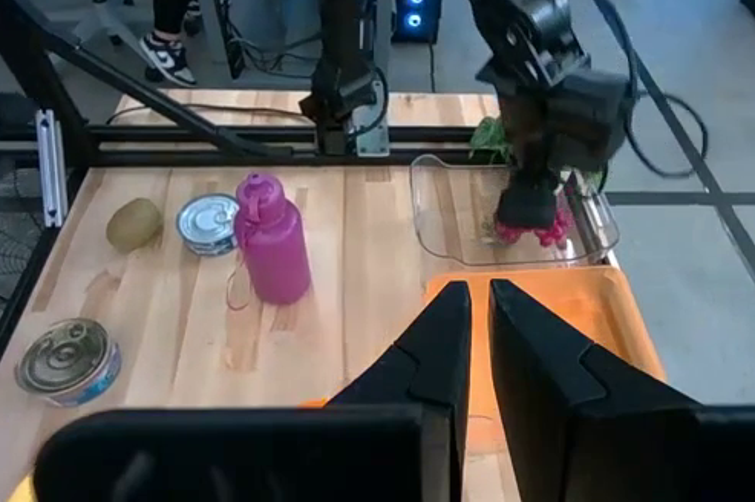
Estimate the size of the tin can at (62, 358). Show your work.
Actual size ≈ 8.7 cm
Edge pixels: (42, 336), (97, 396)
Size in the image = √((97 − 42)² + (396 − 336)²) = 81 px
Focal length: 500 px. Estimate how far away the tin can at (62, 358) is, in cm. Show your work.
Distance = focal length × actual size / size in the image = 500 × 8.7 / 81 = 53.7 cm
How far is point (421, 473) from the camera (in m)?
0.036
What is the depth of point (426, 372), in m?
0.066
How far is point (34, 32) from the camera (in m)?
0.569
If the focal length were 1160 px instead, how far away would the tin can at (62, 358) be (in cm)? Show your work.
Distance = focal length × actual size / size in the image = 1160 × 8.7 / 81 = 124.6 cm
